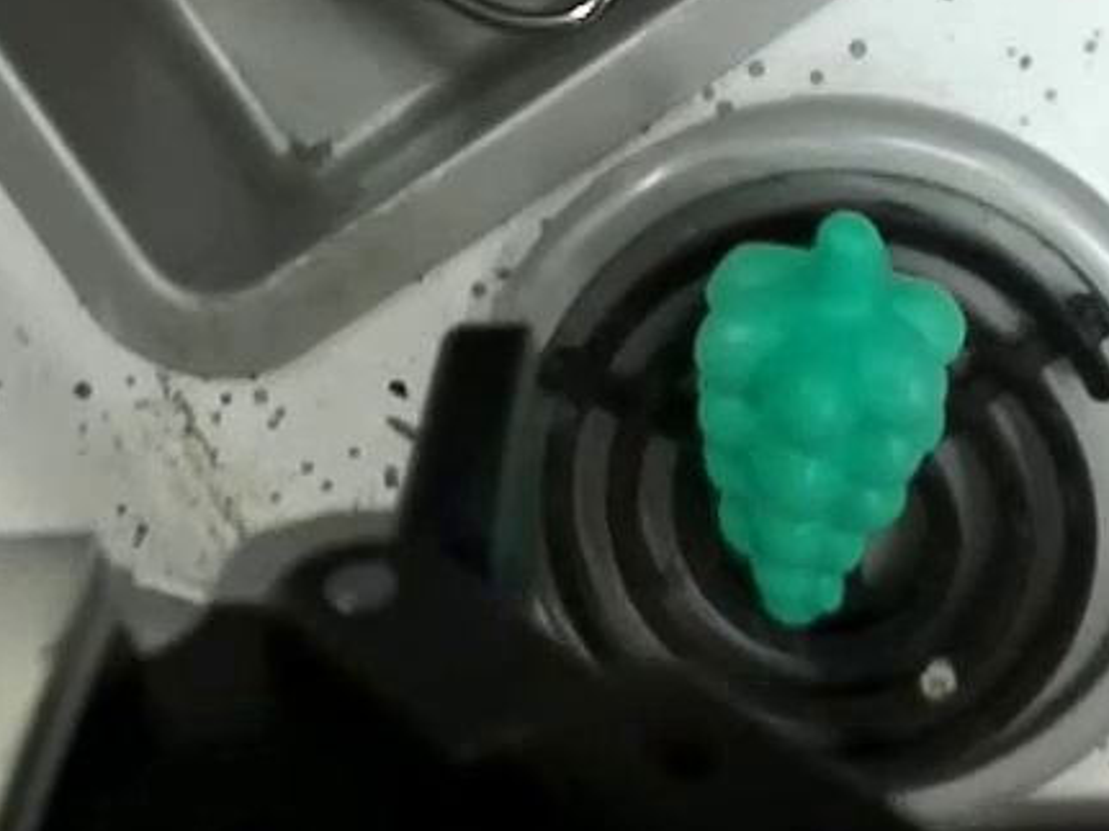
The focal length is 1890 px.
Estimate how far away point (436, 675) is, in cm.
10.4
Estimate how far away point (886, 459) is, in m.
0.273
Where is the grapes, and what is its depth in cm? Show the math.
Location: (834, 412)
Opposite edges: (691, 385), (937, 450)
Apparent size = √((937 − 691)² + (450 − 385)²) = 254 px
Real size ≈ 3.7 cm
Depth = focal length × real size / apparent size = 1890 × 3.7 / 254 = 27.5 cm
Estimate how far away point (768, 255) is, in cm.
27.7
